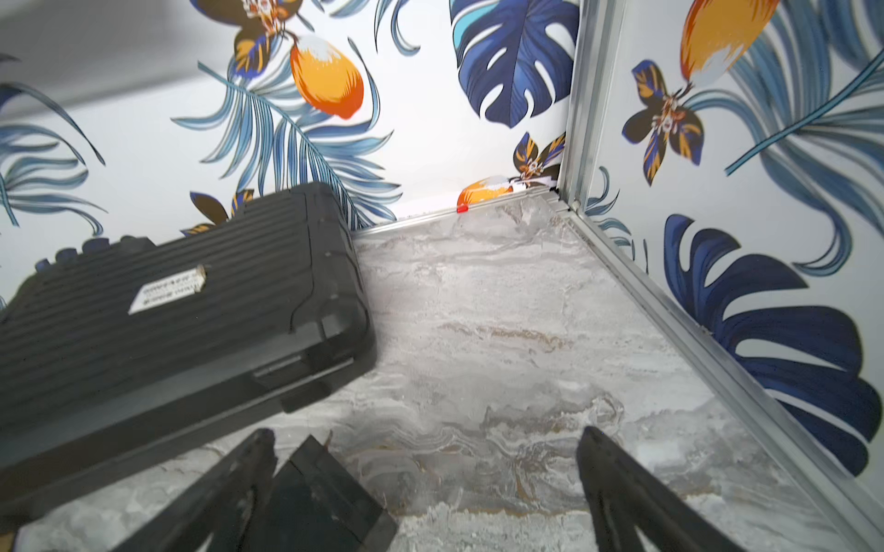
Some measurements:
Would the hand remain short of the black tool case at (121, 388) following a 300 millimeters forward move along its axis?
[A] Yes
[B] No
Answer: B
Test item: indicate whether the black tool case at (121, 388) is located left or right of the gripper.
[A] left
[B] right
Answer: A
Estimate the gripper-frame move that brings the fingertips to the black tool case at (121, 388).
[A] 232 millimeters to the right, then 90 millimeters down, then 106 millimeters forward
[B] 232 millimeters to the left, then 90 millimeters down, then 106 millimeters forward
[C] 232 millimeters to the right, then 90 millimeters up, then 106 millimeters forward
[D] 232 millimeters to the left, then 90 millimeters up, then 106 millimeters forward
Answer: B
